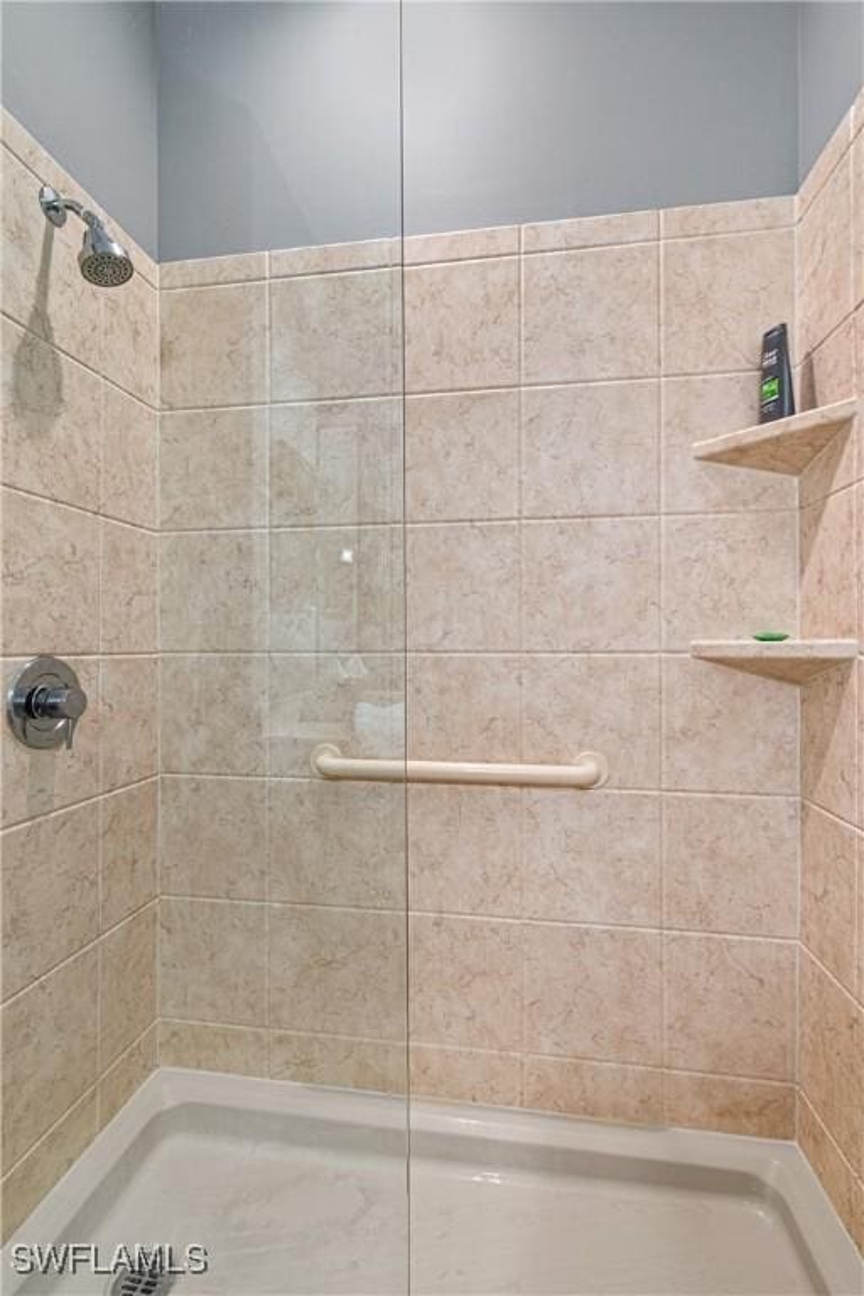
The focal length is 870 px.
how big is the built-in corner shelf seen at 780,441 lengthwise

roughly 0.33 metres

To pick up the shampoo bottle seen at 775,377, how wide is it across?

roughly 0.06 metres

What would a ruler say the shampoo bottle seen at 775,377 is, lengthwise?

roughly 0.20 metres

